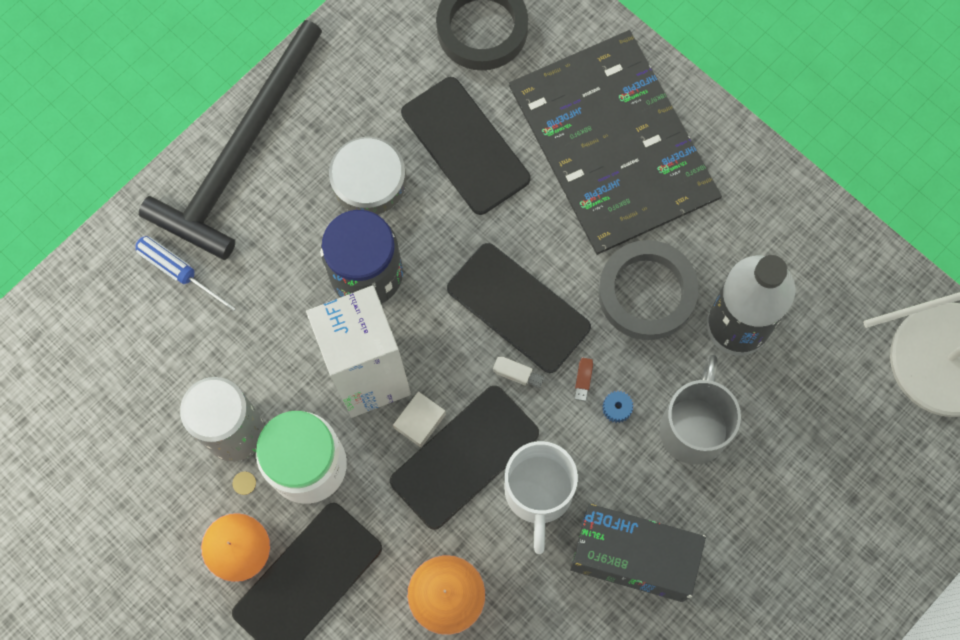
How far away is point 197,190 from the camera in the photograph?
1560 mm

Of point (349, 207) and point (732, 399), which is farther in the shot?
point (349, 207)

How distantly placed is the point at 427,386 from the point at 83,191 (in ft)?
3.816

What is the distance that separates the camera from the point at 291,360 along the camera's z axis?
1.525 metres

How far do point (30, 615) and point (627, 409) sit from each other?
66.4cm

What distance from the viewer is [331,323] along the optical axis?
4.367ft

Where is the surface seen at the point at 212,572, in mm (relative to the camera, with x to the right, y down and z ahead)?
(-274, 259, 1426)

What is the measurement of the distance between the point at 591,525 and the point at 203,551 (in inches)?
15.61

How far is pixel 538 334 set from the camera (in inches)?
59.87

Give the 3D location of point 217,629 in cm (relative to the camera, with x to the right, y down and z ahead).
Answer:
(-27.3, 32.2, 144.8)

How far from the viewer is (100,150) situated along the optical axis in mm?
2461

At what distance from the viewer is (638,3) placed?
99.40 inches

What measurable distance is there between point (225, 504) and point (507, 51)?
60.0 cm

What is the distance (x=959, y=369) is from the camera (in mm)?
1498

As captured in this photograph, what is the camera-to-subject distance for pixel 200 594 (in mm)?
1458

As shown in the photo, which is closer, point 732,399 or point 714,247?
point 732,399
